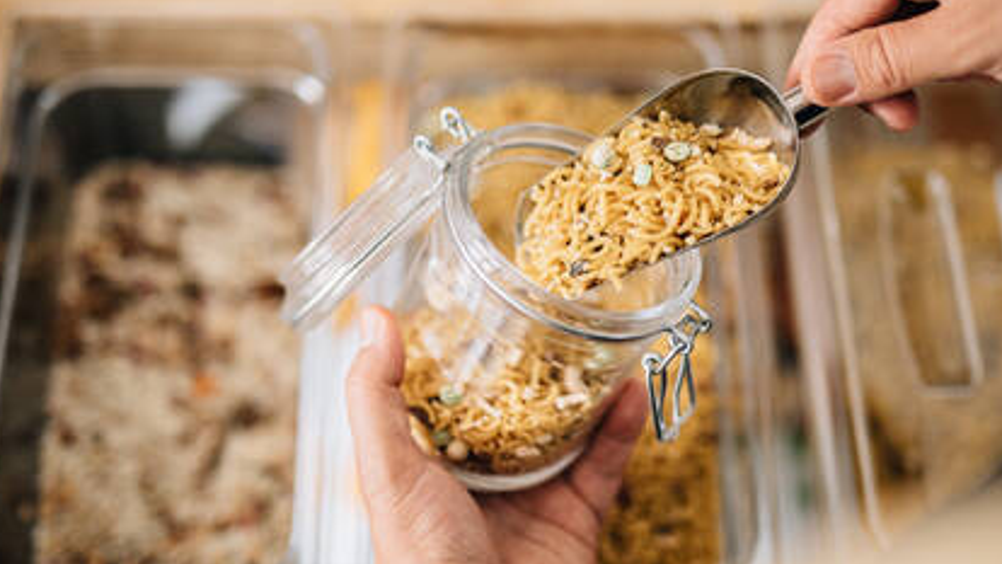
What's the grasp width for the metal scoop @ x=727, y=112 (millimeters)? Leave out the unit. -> 56
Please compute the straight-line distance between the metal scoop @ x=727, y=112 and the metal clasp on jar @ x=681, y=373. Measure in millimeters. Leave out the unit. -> 97
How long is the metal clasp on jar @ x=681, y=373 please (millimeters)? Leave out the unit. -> 51
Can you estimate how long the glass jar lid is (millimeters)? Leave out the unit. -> 81
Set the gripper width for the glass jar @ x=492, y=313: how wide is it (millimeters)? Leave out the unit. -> 124
